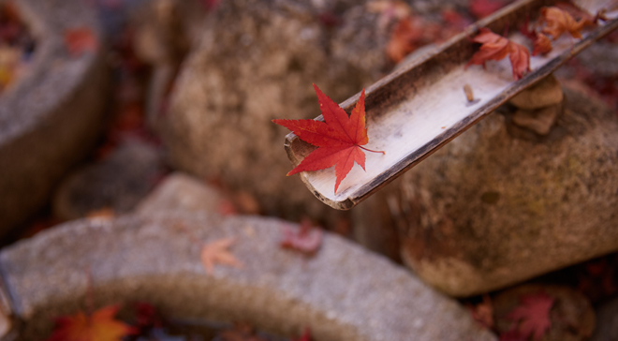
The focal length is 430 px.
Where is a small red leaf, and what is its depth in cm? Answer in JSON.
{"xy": [501, 51], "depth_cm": 27.3}
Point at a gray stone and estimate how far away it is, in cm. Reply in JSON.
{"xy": [110, 182], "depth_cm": 62.7}
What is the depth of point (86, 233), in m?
0.41
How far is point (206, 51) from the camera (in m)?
0.52
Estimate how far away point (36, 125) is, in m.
0.51
